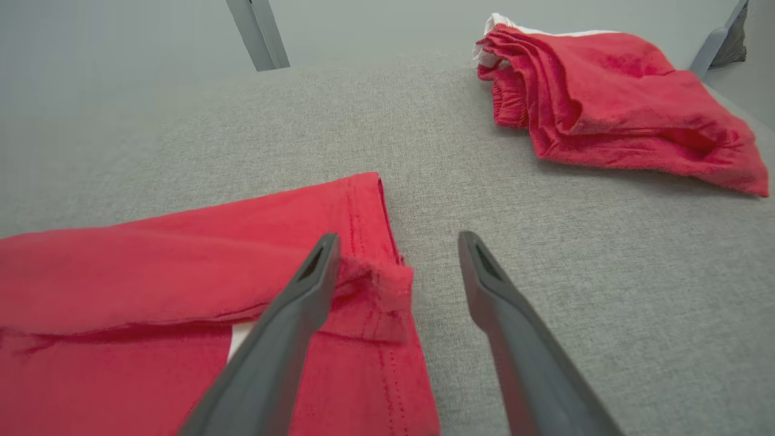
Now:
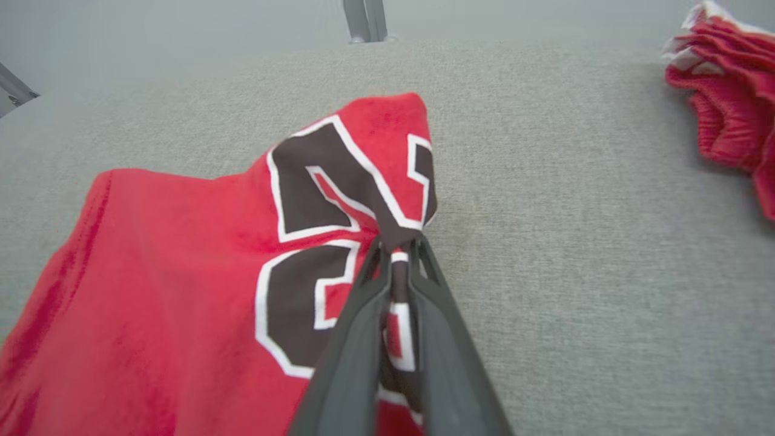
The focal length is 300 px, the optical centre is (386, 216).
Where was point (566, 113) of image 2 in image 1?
[404, 108]
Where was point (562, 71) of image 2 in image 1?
[406, 79]
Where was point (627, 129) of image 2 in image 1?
[448, 114]
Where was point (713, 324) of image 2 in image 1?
[498, 238]
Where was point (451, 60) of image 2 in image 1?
[321, 78]
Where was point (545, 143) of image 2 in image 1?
[385, 130]
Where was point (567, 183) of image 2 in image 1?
[397, 157]
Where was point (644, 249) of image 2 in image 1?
[450, 194]
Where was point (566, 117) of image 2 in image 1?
[403, 111]
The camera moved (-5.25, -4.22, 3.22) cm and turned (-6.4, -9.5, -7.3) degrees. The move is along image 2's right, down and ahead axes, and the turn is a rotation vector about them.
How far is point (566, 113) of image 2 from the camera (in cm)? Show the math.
Same point in image 1: (404, 108)
Lens distortion: small
With the camera's turn undone = (404, 108) rotated by (6.4, 9.5, 7.3) degrees = (474, 71)
Disparity in x = 474 - 566 = -92 px
Pixels from centre = 474 - 386 = 88 px
Depth = (focal length × move right - pixels from centre × move ahead) / disparity = (300 × (-5.25) - 88 × 3.22) / (-92) = (-1575 - 283.36) / (-92) = -1858.36 / (-92) = 20.2 cm
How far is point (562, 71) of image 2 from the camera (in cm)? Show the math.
Same point in image 1: (406, 79)
Lens distortion: small
With the camera's turn undone = (406, 79) rotated by (6.4, 9.5, 7.3) degrees = (481, 38)
Disparity in x = 481 - 562 = -81 px
Pixels from centre = 481 - 386 = 95 px
Depth = (focal length × move right - pixels from centre × move ahead) / disparity = (300 × (-5.25) - 95 × 3.22) / (-81) = (-1575 - 305.9) / (-81) = -1880.9 / (-81) = 23.2 cm
